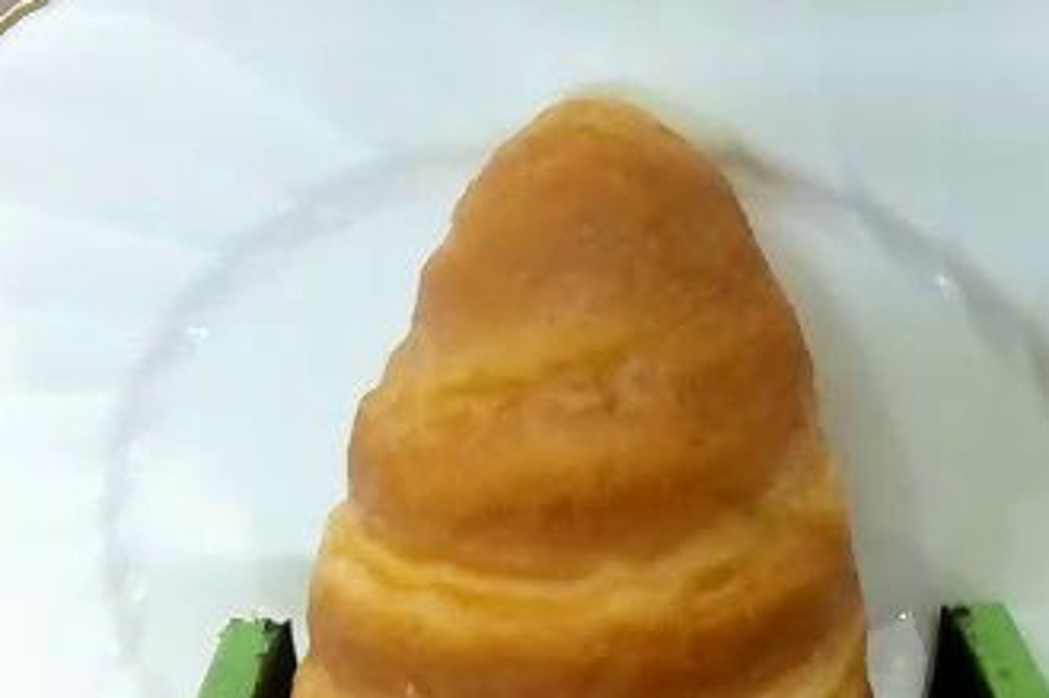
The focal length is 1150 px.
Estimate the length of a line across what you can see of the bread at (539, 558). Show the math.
Actual size ≈ 5.7 cm
Endpoints: (328, 525), (861, 610)
Size in pixels = √((861 - 328)² + (610 - 525)²) = 540 px
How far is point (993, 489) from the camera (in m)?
0.122
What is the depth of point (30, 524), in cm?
15.1
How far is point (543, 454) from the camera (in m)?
0.105
